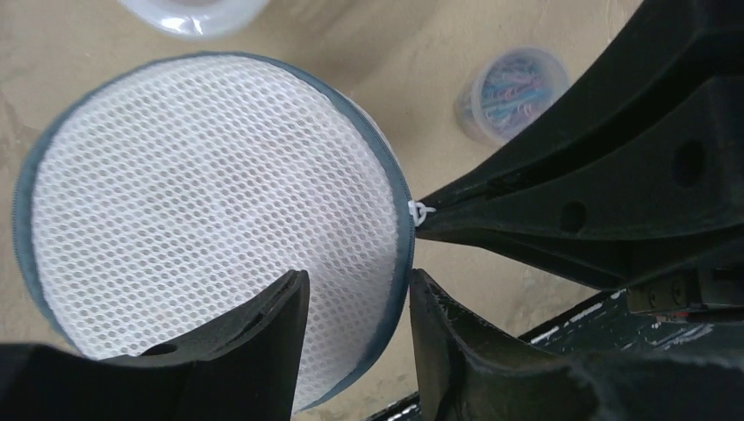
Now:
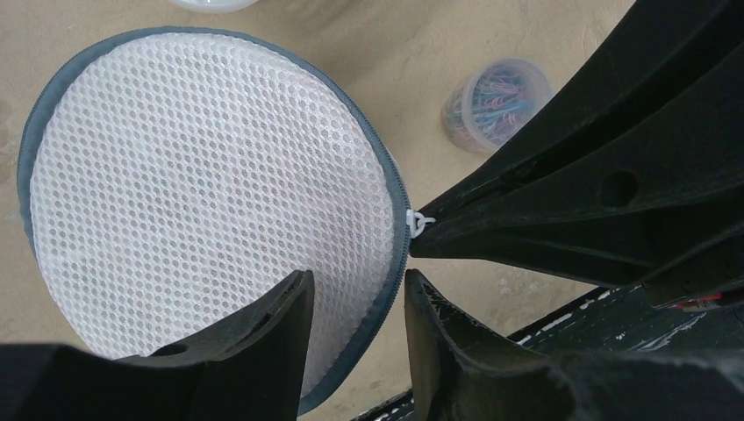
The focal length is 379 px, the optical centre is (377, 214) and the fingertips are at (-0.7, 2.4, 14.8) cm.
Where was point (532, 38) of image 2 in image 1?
[549, 16]
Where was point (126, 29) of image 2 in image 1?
[136, 53]
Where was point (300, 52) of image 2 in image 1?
[305, 57]
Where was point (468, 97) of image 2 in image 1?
[478, 92]
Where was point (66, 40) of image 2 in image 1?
[86, 68]
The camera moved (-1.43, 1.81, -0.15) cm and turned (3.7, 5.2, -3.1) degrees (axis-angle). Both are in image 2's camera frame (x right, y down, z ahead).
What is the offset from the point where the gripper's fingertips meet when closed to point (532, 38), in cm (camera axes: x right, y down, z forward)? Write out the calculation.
Match in image 1: (549, 16)
Lens distortion: small
Corrected for the turn = (549, 16) rotated by (-3.7, -5.2, 3.1) degrees = (514, 61)
Disparity in y = 61 - 38 = 23 px
Pixels from centre = 61 - 214 = -153 px
Depth = (focal length * move down - pixels from centre * move ahead) / disparity = (379 * 1.81 - (-153) * (-0.15)) / 23 = (685.99 - 22.95) / 23 = 663.04 / 23 = 28.8 cm
Right of the camera ≈ 11.9 cm
Down from the camera ≈ -13.6 cm
Offset = (right, down, depth) - fingertips = (11.9, -13.6, 28.8) - (-0.7, 2.4, 14.8) = (12.6, -16.0, 14.0) cm
Is that point where the fingertips would close? no
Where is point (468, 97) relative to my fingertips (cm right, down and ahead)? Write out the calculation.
Match in image 1: (478, 92)
Lens distortion: small
Corrected for the turn = (478, 92) rotated by (-3.7, -5.2, 3.1) degrees = (446, 125)
Disparity in y = 125 - 97 = 28 px
Pixels from centre = 125 - 214 = -89 px
Depth = (focal length * move down - pixels from centre * move ahead) / disparity = (379 * 1.81 - (-89) * (-0.15)) / 28 = (685.99 - 13.35) / 28 = 672.64 / 28 = 24.0 cm
Right of the camera = (x - centre x) * depth / focal length = (468 - 377) * 24.0 / 379 = 5.8 cm
Down from the camera = (y - centre y) * depth / focal length = (97 - 214) * 24.0 / 379 = -7.4 cm
Offset = (right, down, depth) - fingertips = (5.8, -7.4, 24.0) - (-0.7, 2.4, 14.8) = (6.5, -9.8, 9.2) cm
Is that point where the fingertips would close? no
